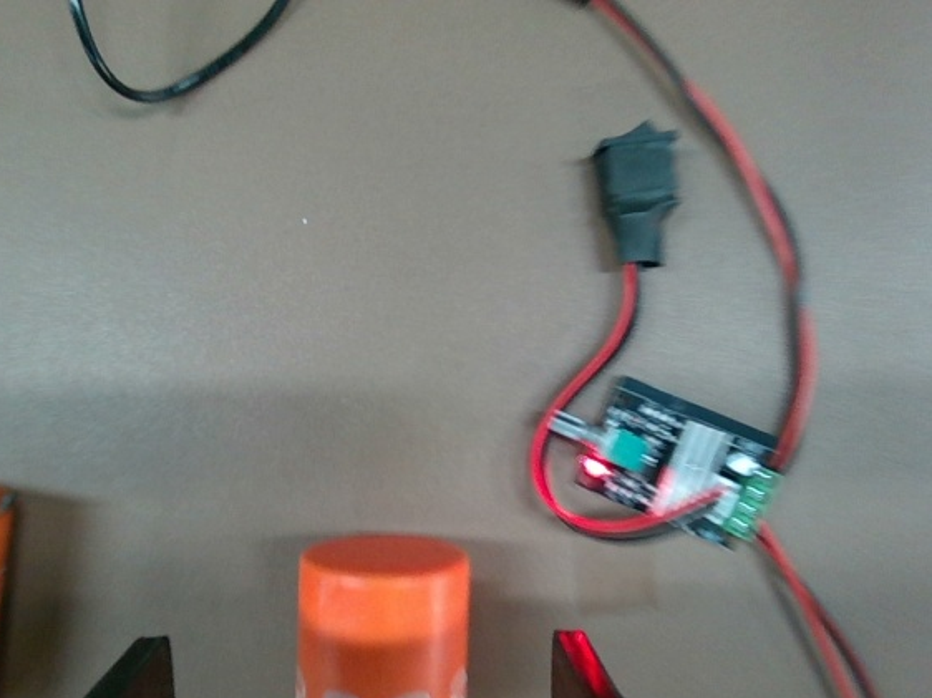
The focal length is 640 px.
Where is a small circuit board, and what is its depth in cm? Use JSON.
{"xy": [660, 448], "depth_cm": 18.2}
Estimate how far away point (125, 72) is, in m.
0.201
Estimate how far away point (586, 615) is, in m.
0.194
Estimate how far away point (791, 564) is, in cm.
18.9
